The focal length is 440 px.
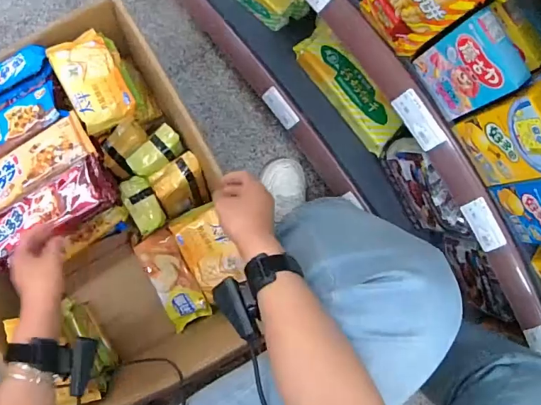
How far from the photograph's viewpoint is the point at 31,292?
41.9cm

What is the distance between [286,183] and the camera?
32.89 inches

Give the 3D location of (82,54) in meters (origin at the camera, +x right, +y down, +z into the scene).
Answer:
(-0.273, -0.222, 0.581)

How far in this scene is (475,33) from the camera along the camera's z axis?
0.388 metres

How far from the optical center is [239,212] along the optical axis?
46.4 centimetres

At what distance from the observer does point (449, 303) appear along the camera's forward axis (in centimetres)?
39.4

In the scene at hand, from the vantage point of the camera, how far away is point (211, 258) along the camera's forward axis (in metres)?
0.699

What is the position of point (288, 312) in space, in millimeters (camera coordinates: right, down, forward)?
(19, 99, 387)

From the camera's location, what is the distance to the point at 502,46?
0.383 m

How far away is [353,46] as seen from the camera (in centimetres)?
54.0

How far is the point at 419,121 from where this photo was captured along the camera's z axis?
533mm
